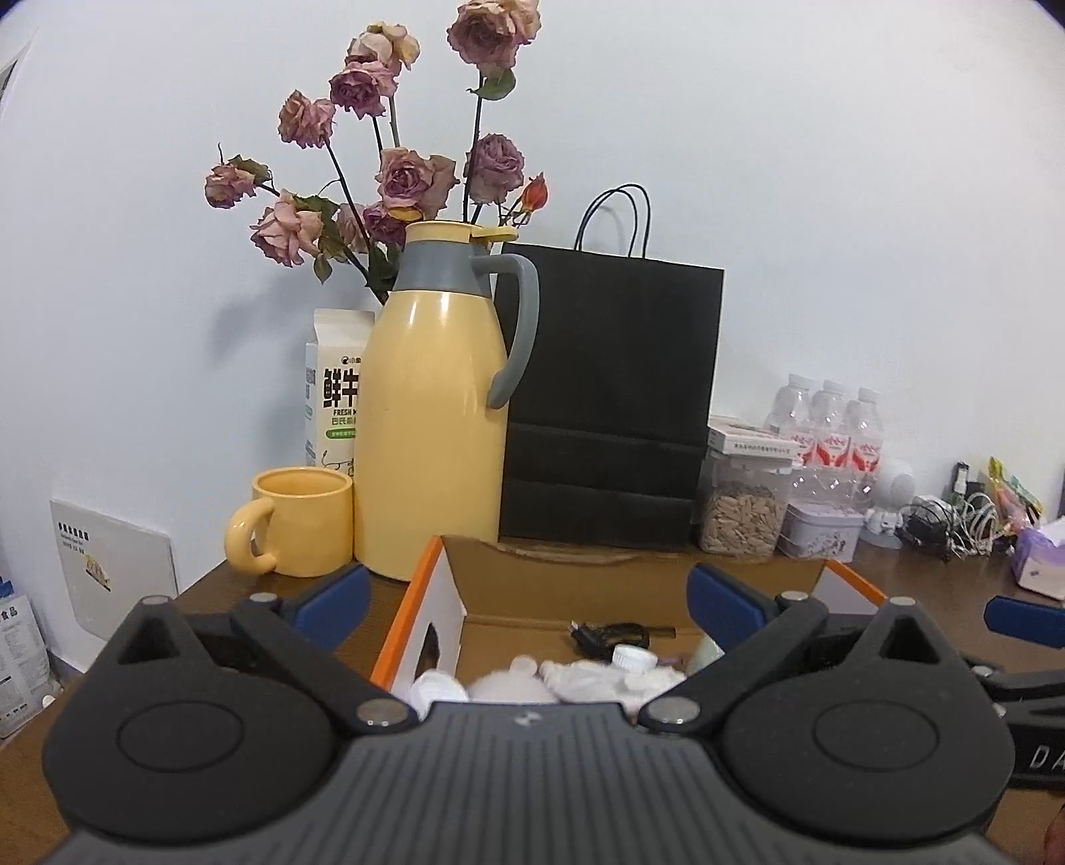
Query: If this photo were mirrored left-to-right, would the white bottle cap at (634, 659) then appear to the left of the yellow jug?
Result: Yes
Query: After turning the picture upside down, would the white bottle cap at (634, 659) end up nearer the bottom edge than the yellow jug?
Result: No
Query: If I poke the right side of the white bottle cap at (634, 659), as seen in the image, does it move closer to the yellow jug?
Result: Yes
